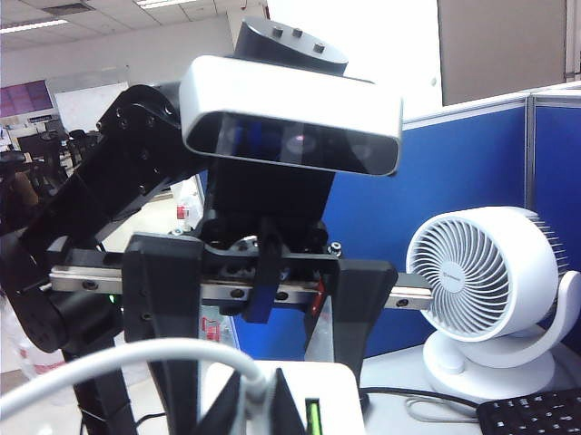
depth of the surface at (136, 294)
That's 16 cm.
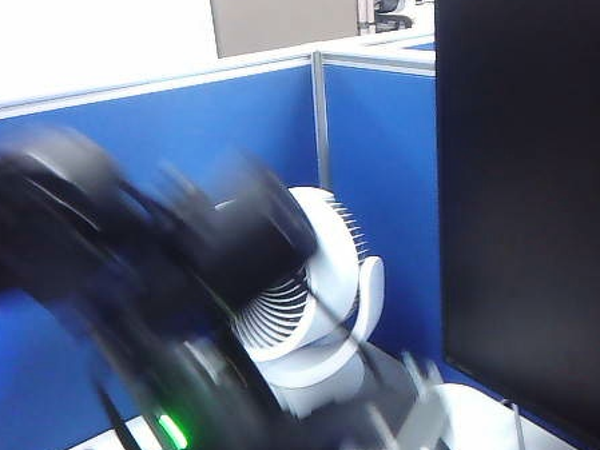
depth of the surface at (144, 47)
That's 202 cm.
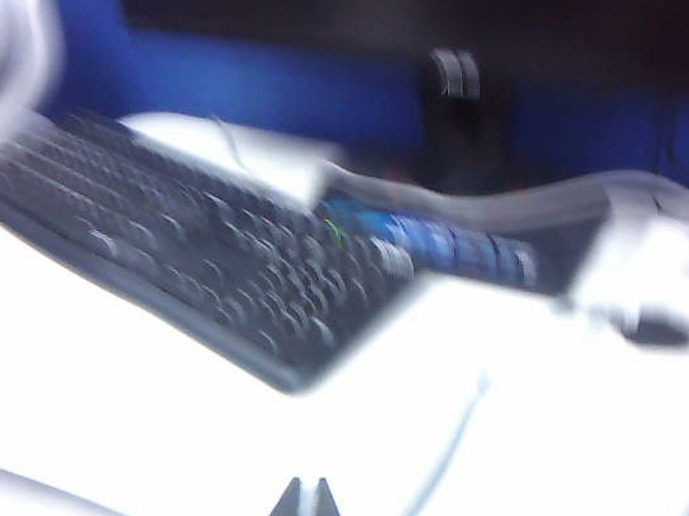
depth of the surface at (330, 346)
That's 36 cm.
